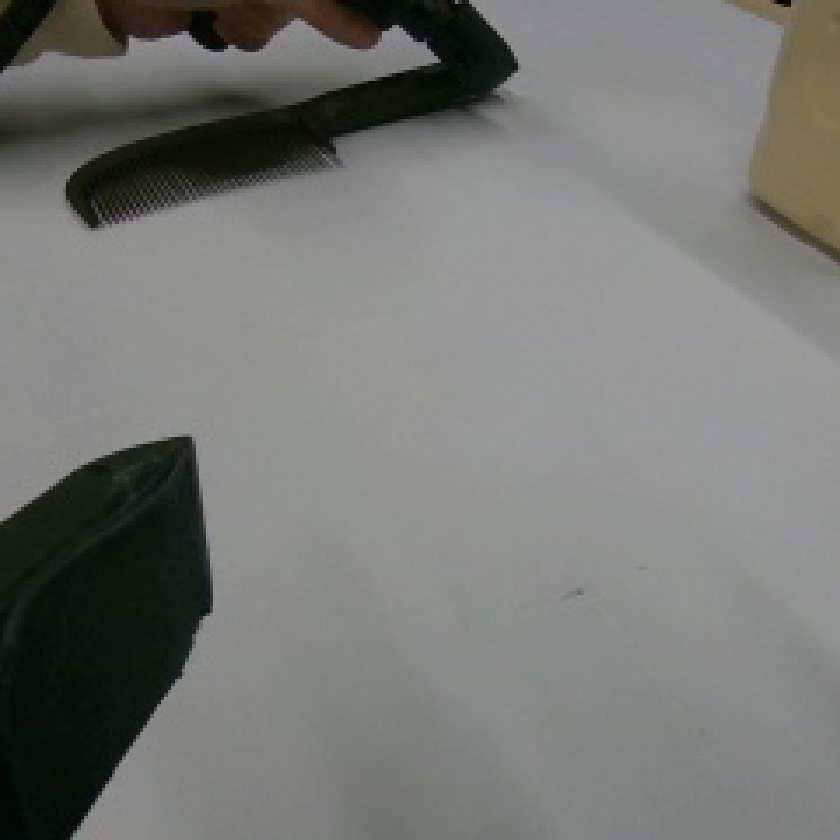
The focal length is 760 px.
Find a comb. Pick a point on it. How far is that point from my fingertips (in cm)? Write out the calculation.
Where the fingertips would meet: at (566, 463), depth: about 11.2 cm
Comb: at (222, 155), depth: about 34.0 cm
Ahead = object depth - fingertip depth = 34.0 - 11.2 = 22.8 cm
Right of the fingertips: about -13.6 cm
Down from the fingertips: about -12.5 cm
Total distance = sqrt(ahead^2 + right^2 + down^2) = sqrt(22.8^2 + (-13.6)^2 + (-12.5)^2) = 29.3 cm
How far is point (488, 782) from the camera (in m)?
0.150
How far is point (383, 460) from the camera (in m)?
0.211
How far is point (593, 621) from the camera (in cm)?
17.8
